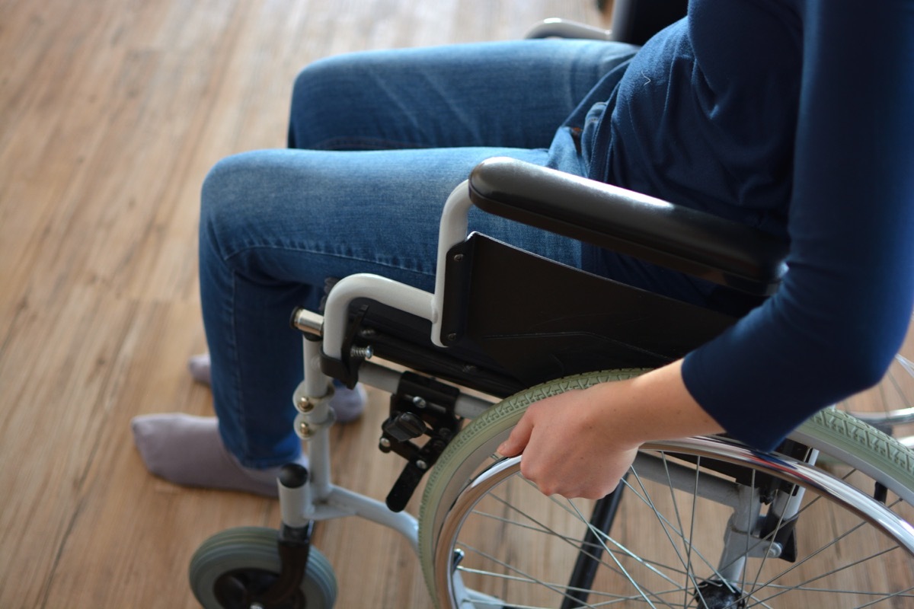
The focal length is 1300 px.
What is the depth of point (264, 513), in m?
1.854
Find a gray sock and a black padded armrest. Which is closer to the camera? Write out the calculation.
Gray sock: at (196, 454), depth ≈ 184.1 cm
Black padded armrest: at (629, 224), depth ≈ 109.9 cm
Comparison: 109.9 < 184.1
Answer: black padded armrest
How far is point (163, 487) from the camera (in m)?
1.880
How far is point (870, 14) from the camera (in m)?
0.993
